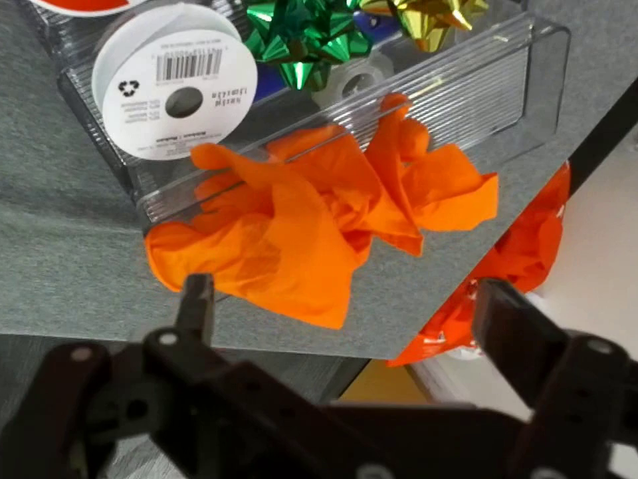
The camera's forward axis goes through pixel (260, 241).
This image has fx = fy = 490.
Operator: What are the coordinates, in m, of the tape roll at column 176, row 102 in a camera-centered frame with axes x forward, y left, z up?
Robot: (0.238, 0.040, 0.068)
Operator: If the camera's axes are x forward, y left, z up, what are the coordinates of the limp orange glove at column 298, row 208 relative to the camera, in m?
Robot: (0.228, -0.019, 0.016)
